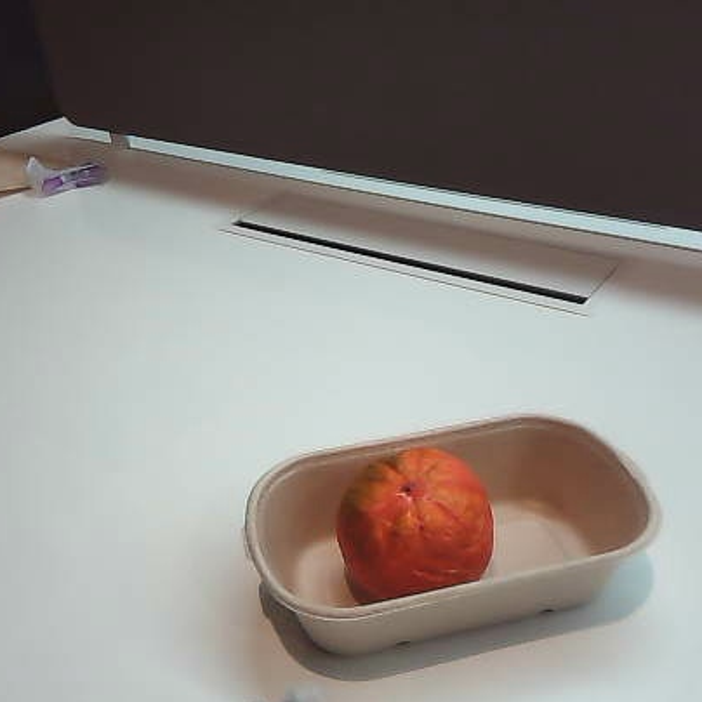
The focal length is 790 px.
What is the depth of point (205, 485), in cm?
47.0
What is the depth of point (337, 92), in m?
0.808
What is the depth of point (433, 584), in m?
0.351
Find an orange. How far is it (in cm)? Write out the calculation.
Pixel: (414, 523)
Endpoints: (335, 538), (490, 504)
Span in pixels = sqrt((490 - 335)**2 + (538 - 504)**2) = 159 px
True span ~ 7.3 cm
Distance = focal length * true span / span in pixels = 790 * 7.3 / 159 = 36.3 cm
